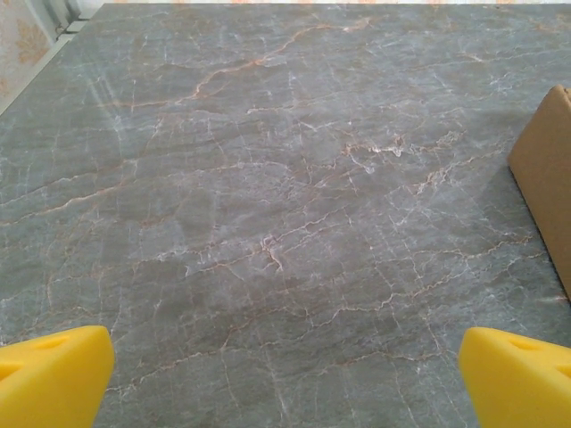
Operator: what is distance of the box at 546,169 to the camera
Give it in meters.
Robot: Around 0.182m.
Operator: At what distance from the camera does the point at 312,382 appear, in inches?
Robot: Around 5.9in.
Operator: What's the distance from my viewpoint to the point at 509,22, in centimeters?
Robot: Around 32.2cm.
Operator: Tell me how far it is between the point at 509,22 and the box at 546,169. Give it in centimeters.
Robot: Around 22.1cm.
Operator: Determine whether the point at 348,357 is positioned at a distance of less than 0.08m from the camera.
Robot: No.
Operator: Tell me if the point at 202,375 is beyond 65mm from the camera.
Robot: Yes.
